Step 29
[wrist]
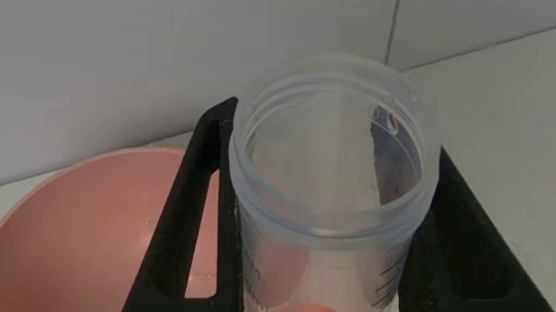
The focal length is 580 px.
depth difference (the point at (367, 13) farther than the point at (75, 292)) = 7.1 cm
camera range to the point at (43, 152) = 37.8 cm
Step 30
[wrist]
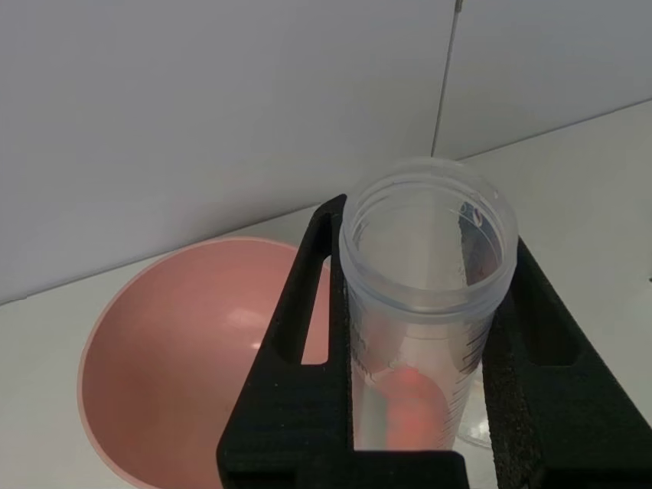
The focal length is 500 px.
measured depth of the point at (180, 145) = 33.2 cm
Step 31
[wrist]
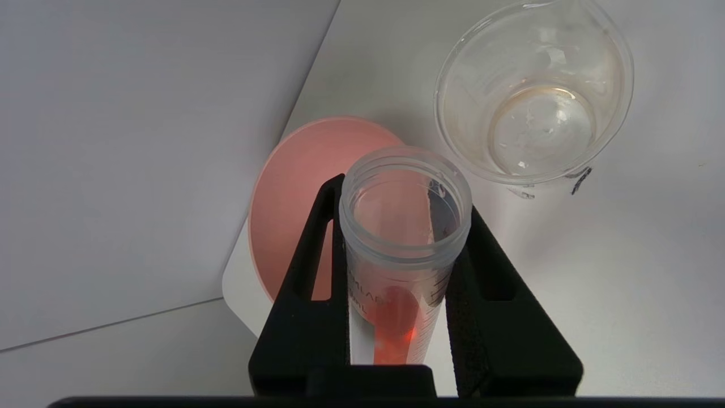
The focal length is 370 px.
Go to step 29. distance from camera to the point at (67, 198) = 30.7 cm
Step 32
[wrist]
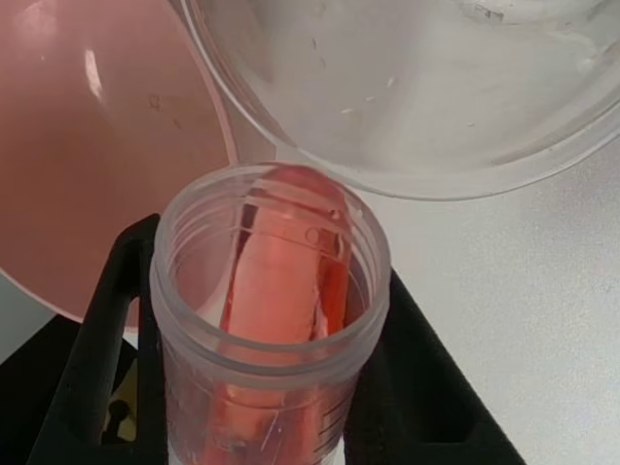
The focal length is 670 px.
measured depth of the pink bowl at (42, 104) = 26.2 cm
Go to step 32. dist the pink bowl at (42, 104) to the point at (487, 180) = 17.4 cm
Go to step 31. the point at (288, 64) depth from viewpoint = 32.4 cm
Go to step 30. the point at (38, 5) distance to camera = 24.2 cm
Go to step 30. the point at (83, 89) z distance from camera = 28.1 cm
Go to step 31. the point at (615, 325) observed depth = 23.0 cm
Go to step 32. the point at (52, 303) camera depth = 24.2 cm
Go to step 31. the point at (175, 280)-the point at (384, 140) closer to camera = the point at (384, 140)
